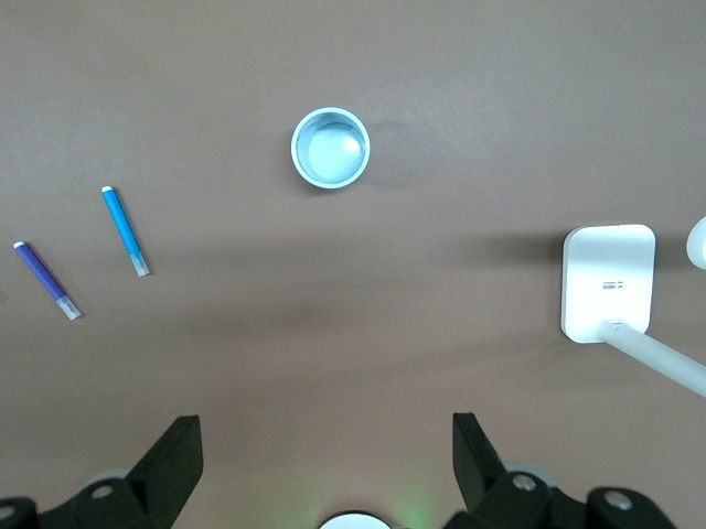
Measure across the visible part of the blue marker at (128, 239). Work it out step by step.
Actual size: about 13.1 cm
Opposite edges: (106, 186), (143, 274)
Apparent size = sqrt((143 - 106)^2 + (274 - 186)^2) = 95 px
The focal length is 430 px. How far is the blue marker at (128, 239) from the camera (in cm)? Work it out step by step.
Distance = focal length * actual size / apparent size = 430 * 13.1 / 95 = 59.3 cm
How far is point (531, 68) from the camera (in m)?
0.55
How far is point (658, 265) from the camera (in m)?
0.60
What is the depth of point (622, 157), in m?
0.57
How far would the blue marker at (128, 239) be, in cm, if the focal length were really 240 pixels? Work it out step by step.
Distance = focal length * actual size / apparent size = 240 * 13.1 / 95 = 33.1 cm
